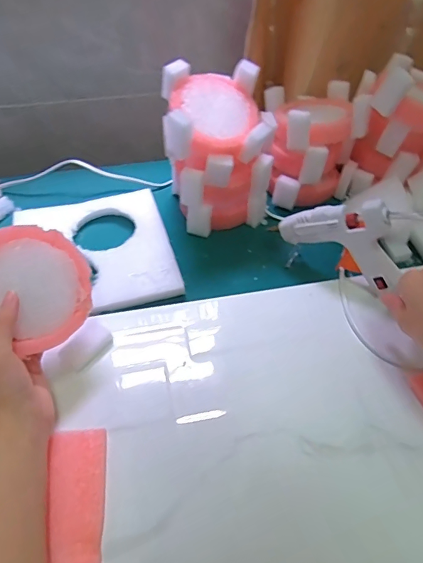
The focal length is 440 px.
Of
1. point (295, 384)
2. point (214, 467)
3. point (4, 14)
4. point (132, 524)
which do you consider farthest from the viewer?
point (4, 14)

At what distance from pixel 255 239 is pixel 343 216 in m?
0.140

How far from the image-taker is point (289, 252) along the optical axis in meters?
0.529

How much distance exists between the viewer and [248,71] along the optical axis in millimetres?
484

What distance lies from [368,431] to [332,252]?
218mm

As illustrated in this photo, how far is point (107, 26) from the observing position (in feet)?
2.134

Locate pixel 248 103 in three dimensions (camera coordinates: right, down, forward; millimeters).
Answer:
(41, -201, 491)

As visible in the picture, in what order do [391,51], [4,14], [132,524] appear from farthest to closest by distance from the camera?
[391,51] → [4,14] → [132,524]

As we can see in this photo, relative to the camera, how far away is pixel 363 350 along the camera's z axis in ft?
1.392

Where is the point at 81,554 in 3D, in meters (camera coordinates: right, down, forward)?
(-0.089, 0.189, 0.301)

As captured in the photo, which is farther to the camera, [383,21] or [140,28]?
[140,28]

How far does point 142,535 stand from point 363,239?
0.326 metres

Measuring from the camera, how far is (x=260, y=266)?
0.518m

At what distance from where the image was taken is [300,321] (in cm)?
44.4

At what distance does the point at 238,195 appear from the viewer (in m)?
0.525

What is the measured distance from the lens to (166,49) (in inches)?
30.41

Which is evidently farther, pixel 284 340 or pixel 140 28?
pixel 140 28

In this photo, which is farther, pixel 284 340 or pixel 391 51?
pixel 391 51

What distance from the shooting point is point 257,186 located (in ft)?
1.714

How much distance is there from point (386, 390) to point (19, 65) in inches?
25.50

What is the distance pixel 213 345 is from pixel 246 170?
8.16 inches

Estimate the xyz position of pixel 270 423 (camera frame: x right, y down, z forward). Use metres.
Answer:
(0.052, 0.125, 0.384)

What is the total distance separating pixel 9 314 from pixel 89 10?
1.675ft
